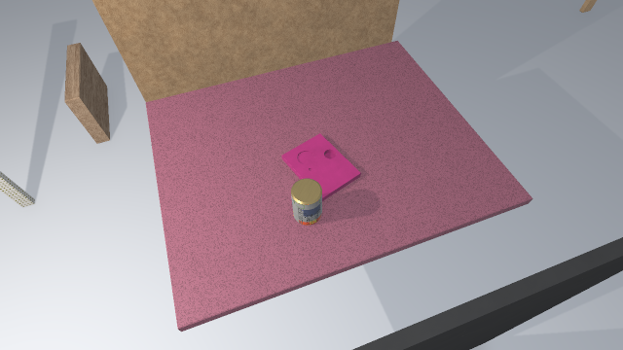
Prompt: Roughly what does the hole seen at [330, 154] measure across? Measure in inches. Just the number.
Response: 1.4

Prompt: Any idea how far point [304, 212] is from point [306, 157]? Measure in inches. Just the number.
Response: 8.5

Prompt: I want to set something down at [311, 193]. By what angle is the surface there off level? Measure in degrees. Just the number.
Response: 0

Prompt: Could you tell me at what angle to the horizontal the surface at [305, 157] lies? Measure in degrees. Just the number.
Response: 1

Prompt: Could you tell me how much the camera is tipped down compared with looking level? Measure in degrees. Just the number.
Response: 55

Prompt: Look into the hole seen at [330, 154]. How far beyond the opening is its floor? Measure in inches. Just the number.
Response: 0.5

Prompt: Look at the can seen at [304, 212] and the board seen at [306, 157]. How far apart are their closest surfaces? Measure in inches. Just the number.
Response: 0.4

